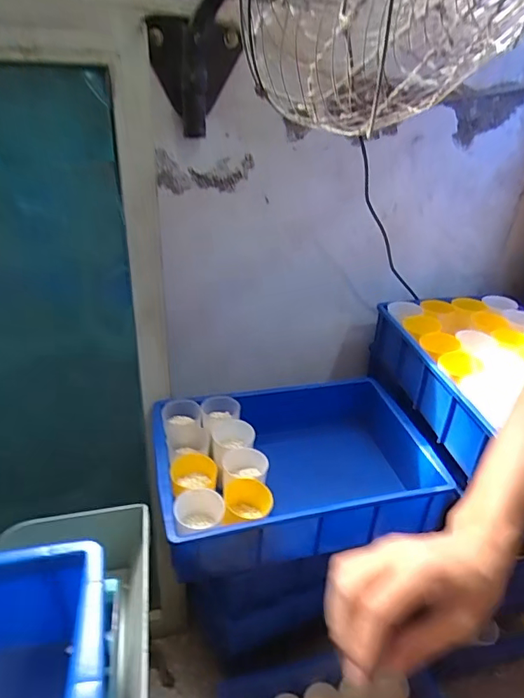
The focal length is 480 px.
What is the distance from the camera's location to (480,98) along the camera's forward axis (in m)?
0.819

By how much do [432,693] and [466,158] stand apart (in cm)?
92.1

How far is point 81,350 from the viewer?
96.3 centimetres

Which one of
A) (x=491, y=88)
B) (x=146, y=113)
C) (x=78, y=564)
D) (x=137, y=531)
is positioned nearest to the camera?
(x=78, y=564)

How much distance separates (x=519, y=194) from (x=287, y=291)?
1.579 feet

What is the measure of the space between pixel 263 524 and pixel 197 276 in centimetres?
47.7

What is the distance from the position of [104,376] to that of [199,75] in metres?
0.572

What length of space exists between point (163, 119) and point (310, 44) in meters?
0.221

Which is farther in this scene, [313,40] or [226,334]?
[226,334]

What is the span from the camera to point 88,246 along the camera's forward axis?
87.7cm

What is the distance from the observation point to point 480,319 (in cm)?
85.0

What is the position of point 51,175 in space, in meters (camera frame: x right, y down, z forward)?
(-0.316, -0.261, 0.725)

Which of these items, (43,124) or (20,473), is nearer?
(43,124)

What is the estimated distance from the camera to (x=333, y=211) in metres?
0.877

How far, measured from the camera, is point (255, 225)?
2.777ft

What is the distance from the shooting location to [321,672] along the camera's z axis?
2.692 feet

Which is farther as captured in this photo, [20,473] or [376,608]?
[20,473]

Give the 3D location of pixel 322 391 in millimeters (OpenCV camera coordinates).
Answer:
(105, 74, 842)

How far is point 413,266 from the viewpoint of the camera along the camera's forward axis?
944 mm

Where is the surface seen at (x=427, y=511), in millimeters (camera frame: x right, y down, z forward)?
(229, 225, 668)

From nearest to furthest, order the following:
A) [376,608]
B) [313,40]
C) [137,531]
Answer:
[376,608] → [137,531] → [313,40]

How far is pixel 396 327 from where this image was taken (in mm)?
835

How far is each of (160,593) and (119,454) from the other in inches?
11.50
